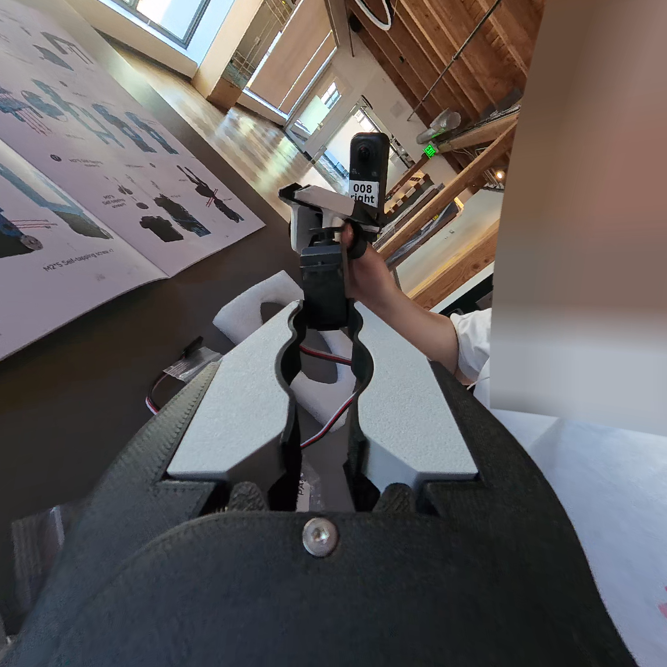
| farthest of the dark table @ (91, 416) and the spot at (91, 161) | The spot at (91, 161). |
| further back: the small plastic bag @ (190, 363) or the black servo motor @ (324, 282) | The small plastic bag. |
| the spot at (136, 22) depth (from camera) | 136.3 in. |
| less depth (the spot at (377, 157) vs the open assembly booklet @ (91, 168)) | The open assembly booklet @ (91, 168). |
| the spot at (330, 220) depth estimate | 10.4 in. |
